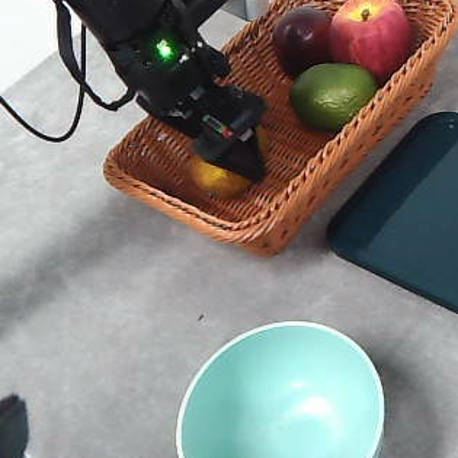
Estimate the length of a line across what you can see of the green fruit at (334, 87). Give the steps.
Real span: about 6.3 cm
Edge pixels: (301, 121), (357, 65)
Span in pixels = sqrt((357 - 301)^2 + (121 - 65)^2) = 79 px
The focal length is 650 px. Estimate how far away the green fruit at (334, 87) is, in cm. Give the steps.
Depth = focal length * real span / span in pixels = 650 * 6.3 / 79 = 51.8 cm
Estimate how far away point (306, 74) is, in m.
0.546
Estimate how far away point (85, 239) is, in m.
0.591
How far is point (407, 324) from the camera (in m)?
0.437
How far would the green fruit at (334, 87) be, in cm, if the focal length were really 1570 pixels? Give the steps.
Depth = focal length * real span / span in pixels = 1570 * 6.3 / 79 = 125.2 cm
